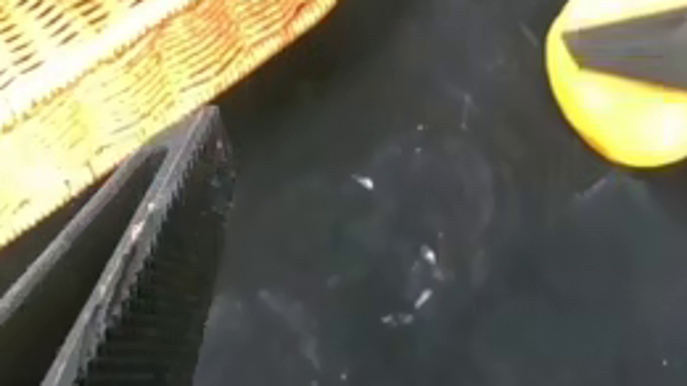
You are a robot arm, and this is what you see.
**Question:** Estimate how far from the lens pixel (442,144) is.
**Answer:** About 32.9 centimeters from the camera.

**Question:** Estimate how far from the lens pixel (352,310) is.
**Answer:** About 30.6 centimeters from the camera.

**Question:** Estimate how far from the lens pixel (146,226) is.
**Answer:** About 9.9 centimeters from the camera.

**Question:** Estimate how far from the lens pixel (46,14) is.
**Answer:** About 35.2 centimeters from the camera.

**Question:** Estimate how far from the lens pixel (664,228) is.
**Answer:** About 31.1 centimeters from the camera.

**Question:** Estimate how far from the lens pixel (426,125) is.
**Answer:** About 33.3 centimeters from the camera.

